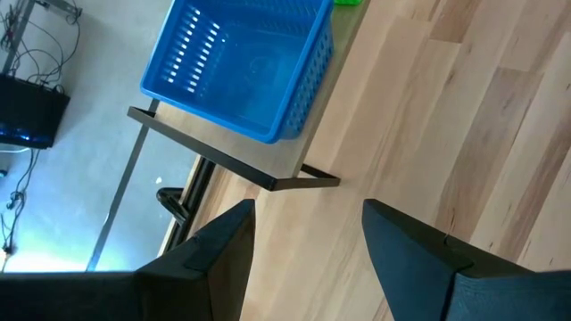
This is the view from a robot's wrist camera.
Does the blue basket at pixel (x=241, y=61) lie on the left-hand or right-hand side of the gripper? left
Would you say the end effector should go up or down, in its camera view, to point directly at the blue basket at pixel (x=241, y=61)? up
How far should the end effector advance along its axis to be level with the blue basket at pixel (x=241, y=61) in centimeters? approximately 20 centimeters
